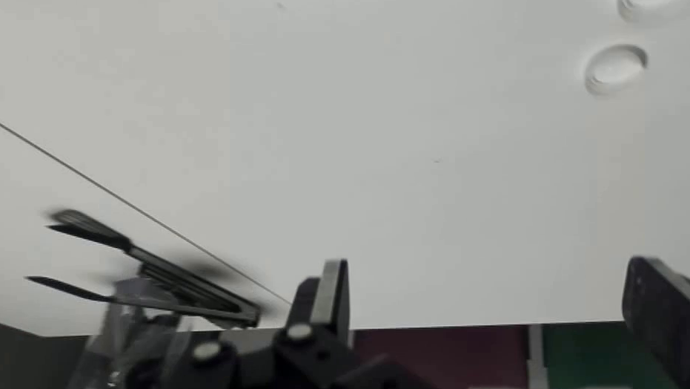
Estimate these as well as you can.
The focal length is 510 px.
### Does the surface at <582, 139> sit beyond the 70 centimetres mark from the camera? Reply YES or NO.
NO

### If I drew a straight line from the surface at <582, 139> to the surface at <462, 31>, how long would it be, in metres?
~0.128 metres

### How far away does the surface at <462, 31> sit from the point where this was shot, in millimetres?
I'd say 282 millimetres.

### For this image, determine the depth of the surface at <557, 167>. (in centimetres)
Maybe 37.3 centimetres.

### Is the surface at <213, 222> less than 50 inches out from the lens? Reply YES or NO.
YES

